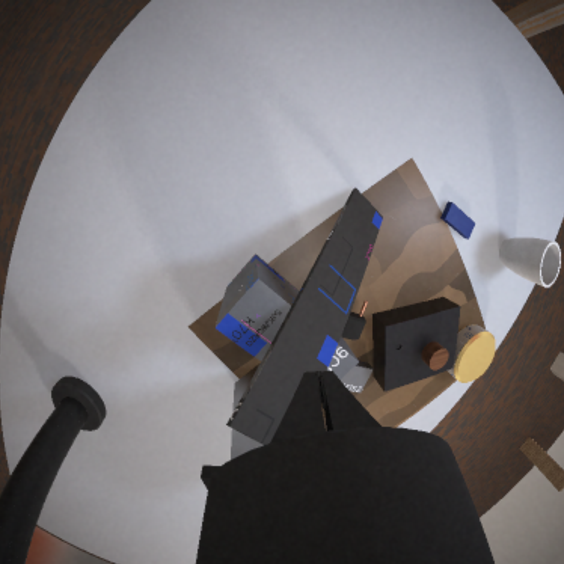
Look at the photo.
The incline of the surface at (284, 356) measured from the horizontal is 41 degrees.
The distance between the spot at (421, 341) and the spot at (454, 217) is 155 mm.
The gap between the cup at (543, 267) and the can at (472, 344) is 92 mm.
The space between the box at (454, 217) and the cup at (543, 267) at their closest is 71 mm.
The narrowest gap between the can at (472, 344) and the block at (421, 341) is 9 mm.
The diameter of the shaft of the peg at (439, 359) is 29 mm.
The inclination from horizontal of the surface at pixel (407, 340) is 2 degrees.
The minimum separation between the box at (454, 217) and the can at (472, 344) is 128 mm.
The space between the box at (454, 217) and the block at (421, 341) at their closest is 82 mm.
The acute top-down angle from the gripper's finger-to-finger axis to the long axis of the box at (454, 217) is 28 degrees.
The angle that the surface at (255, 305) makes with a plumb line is 90 degrees.
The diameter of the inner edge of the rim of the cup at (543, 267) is 54 mm.
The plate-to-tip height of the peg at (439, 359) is 20 mm.
